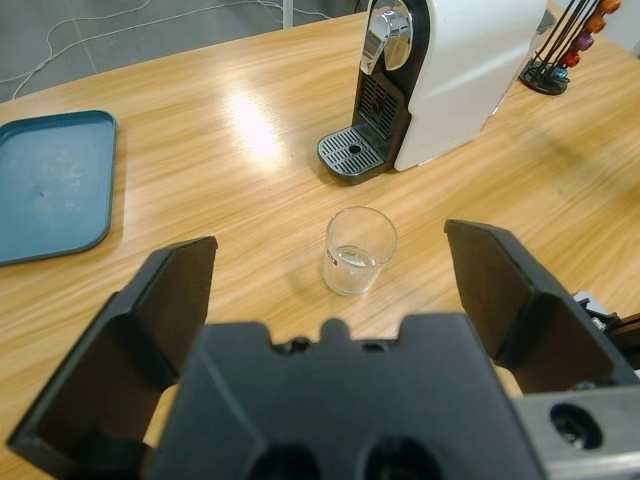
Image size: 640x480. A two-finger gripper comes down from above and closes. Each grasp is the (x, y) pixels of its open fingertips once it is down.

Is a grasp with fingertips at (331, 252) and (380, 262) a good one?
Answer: No

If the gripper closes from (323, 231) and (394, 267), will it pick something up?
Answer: Yes

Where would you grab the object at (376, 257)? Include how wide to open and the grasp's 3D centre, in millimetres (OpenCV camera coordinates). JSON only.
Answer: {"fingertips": [[318, 234], [397, 264]], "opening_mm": 90, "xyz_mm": [33, -11, 318]}

